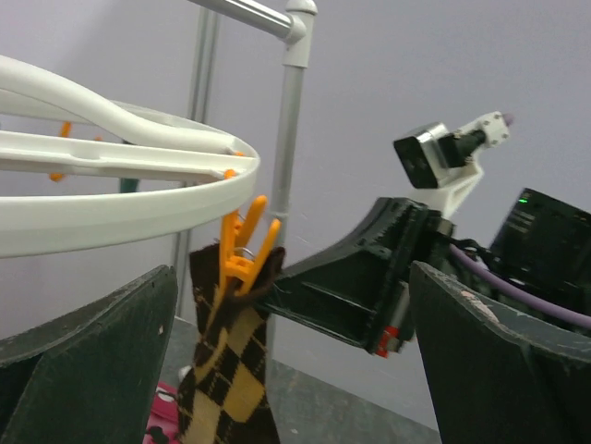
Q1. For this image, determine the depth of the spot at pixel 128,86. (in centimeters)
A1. About 66.4 cm.

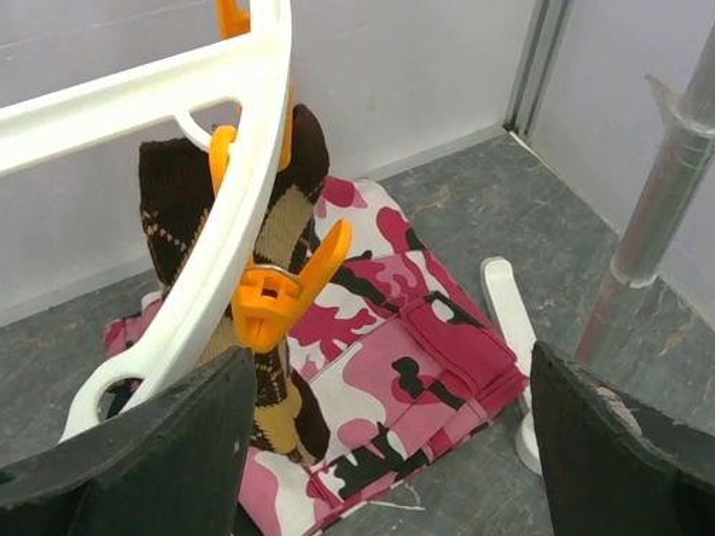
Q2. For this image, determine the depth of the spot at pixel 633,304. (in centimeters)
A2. About 32.1 cm.

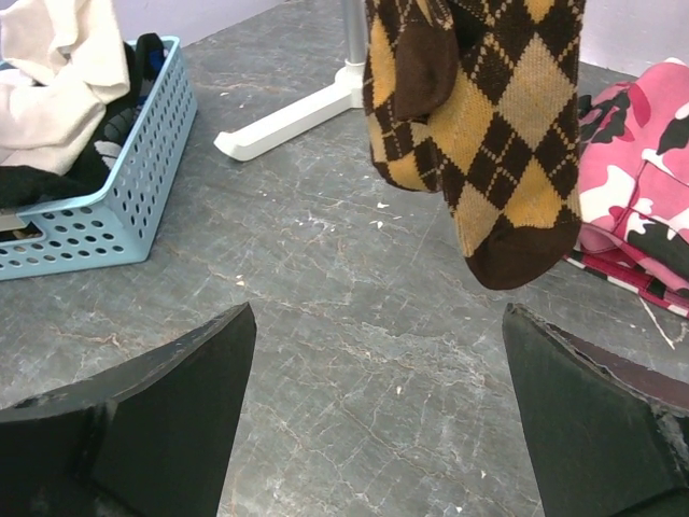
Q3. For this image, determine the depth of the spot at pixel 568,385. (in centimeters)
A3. About 9.3 cm.

